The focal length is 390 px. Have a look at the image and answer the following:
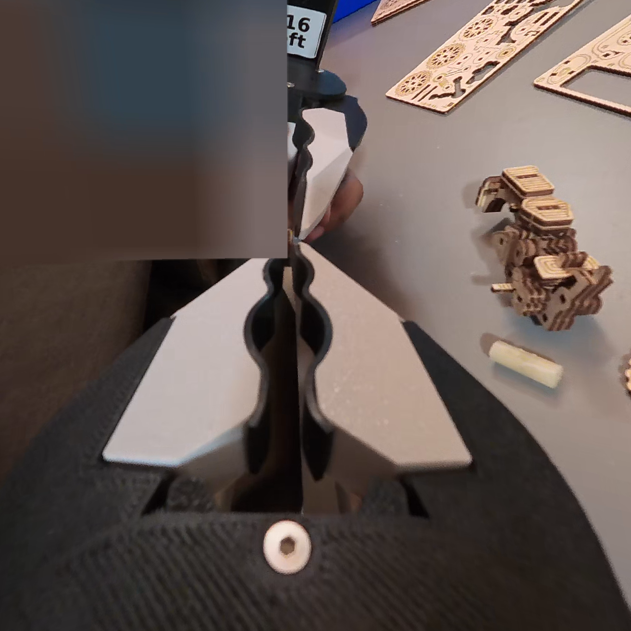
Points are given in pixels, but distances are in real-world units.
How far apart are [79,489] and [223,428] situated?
23 millimetres

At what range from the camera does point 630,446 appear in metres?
0.146

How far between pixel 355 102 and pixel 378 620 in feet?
0.801

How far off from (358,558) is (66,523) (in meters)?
0.041

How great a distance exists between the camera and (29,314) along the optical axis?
188 mm

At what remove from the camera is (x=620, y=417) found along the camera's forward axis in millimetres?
151

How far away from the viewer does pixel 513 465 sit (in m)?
0.069

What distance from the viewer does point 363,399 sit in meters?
0.077

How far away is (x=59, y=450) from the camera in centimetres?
6.5

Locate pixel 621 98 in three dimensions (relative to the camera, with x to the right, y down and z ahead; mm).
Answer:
(174, -126, 225)

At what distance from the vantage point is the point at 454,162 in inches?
10.47

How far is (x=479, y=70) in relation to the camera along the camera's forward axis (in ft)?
1.004

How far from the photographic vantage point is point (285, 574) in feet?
0.170

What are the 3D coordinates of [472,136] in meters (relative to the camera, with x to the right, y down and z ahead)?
(0.109, -0.127, 0.270)

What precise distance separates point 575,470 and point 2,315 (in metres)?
0.254

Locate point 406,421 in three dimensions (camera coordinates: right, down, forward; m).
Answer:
(0.016, 0.019, 0.074)

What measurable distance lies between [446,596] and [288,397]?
7.11 inches
